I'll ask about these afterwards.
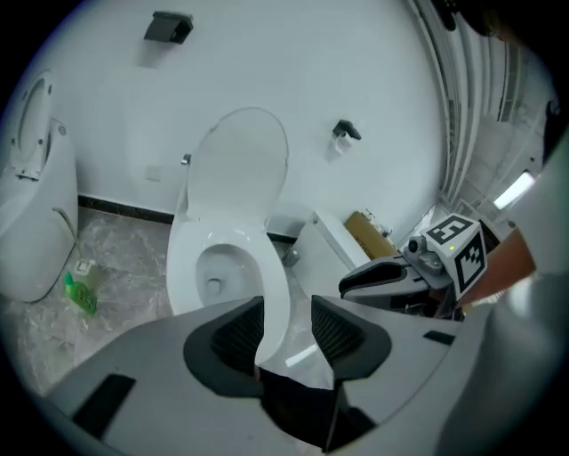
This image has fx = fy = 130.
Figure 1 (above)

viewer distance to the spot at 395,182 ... 1.292m
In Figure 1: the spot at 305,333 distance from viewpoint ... 0.736m
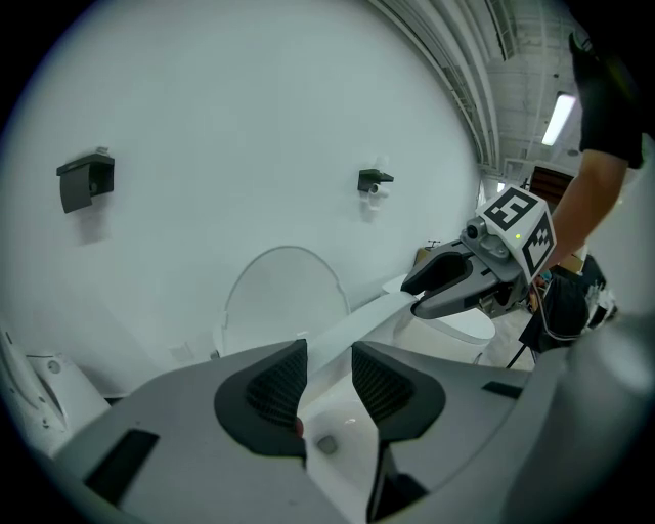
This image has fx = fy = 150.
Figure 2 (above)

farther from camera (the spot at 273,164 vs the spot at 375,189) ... the spot at 375,189
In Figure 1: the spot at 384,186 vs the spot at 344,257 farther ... the spot at 384,186
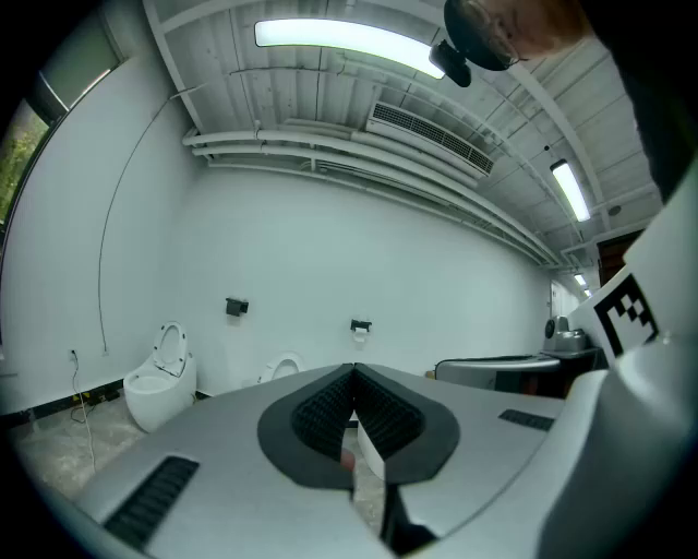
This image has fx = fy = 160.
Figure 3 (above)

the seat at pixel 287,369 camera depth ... 1.057m
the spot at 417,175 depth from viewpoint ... 1.441m
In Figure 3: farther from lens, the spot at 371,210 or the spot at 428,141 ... the spot at 371,210
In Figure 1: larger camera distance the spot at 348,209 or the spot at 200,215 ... the spot at 348,209
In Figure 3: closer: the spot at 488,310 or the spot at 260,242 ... the spot at 260,242
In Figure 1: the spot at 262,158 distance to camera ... 0.462m
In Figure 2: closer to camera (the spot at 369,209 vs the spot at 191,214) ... the spot at 191,214
